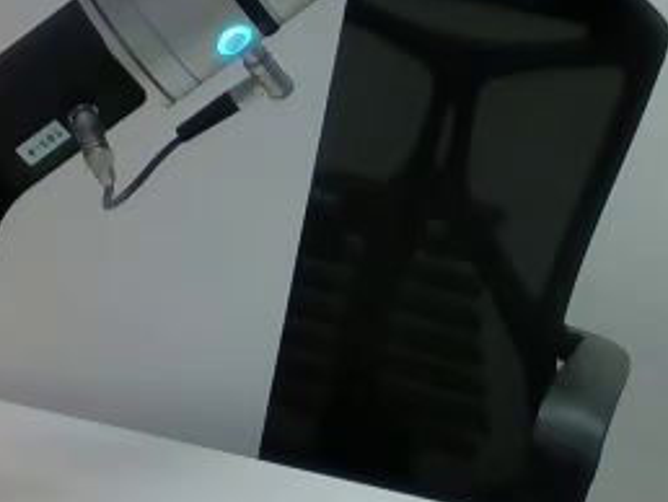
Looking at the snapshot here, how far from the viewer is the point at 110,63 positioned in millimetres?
536

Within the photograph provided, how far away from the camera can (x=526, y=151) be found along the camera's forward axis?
175.1 centimetres

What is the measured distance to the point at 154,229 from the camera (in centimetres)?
86.2

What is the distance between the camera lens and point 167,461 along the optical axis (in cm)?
80.5

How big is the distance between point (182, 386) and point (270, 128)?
0.154 meters

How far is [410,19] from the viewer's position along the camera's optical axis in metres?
1.817

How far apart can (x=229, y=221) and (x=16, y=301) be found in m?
0.126

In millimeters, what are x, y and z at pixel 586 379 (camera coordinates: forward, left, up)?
(1435, -228, -116)

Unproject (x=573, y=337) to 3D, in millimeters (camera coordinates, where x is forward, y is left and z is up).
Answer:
(1677, -253, -92)

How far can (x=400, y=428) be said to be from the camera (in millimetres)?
1741

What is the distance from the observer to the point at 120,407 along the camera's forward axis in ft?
2.890

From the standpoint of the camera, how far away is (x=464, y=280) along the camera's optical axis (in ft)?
5.717

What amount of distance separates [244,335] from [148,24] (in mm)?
369

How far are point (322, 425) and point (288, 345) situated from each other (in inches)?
3.98

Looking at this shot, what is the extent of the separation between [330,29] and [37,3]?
15.6 cm

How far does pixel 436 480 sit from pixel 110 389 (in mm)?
892

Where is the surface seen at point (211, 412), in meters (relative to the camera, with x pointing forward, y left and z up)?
(0.883, 0.069, -0.091)

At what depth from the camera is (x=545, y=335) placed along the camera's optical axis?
1700mm
